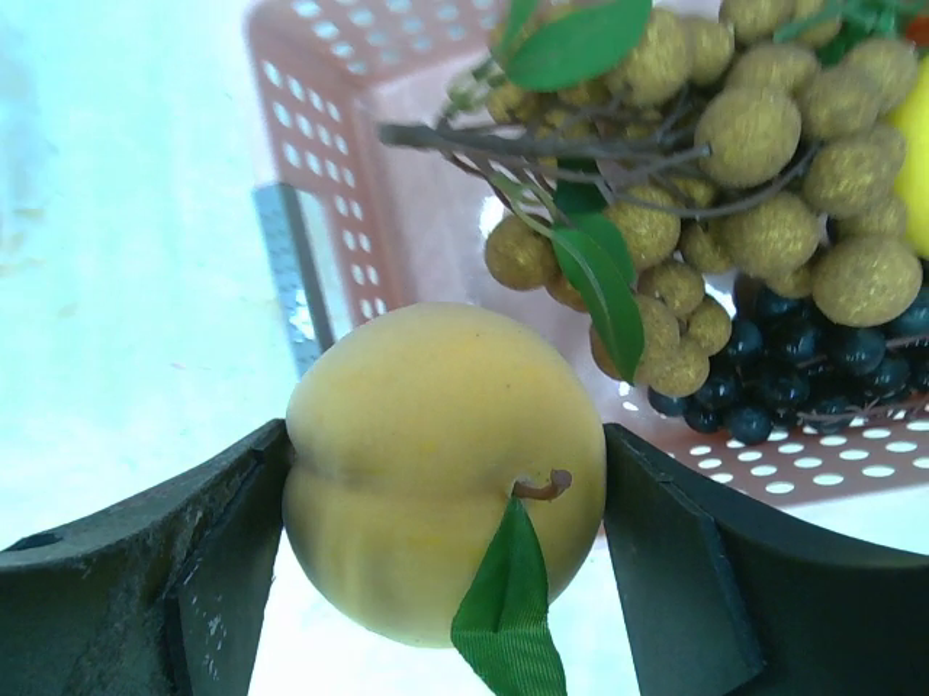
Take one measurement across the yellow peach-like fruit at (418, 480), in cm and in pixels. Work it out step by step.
Real size: about 6.9 cm
Edge pixels: (290, 539), (589, 402)
Apparent size = sqrt((589 - 290)^2 + (539 - 402)^2) = 329 px
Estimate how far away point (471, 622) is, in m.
0.092
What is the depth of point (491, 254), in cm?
20.4
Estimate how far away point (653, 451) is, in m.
0.118
